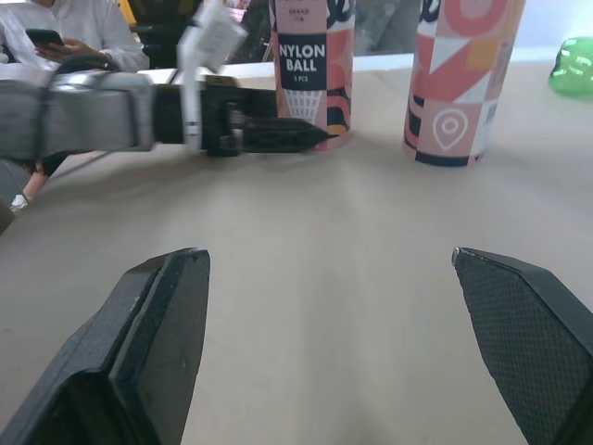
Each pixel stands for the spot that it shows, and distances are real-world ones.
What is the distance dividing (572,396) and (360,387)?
9.4 centimetres

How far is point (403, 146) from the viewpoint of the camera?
0.312 metres

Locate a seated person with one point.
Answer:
[56,31]

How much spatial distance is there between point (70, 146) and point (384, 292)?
0.255 meters

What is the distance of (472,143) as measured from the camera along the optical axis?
27.5cm

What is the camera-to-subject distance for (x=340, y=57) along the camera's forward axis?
284 mm

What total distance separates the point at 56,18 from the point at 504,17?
1467 millimetres

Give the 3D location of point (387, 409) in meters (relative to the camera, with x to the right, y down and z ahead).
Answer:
(0.034, 0.070, 0.136)

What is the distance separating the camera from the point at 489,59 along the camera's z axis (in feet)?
0.792

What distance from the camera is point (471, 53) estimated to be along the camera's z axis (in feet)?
0.784

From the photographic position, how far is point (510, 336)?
3.01 inches

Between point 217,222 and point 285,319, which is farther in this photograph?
point 217,222

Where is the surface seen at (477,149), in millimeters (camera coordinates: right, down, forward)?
(141, -58, 281)

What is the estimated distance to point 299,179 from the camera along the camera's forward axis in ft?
0.925

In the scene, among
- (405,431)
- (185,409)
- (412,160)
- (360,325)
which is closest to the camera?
(185,409)

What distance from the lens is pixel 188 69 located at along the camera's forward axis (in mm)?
272

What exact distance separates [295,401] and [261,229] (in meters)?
0.115

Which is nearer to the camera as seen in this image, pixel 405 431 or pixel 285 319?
pixel 405 431
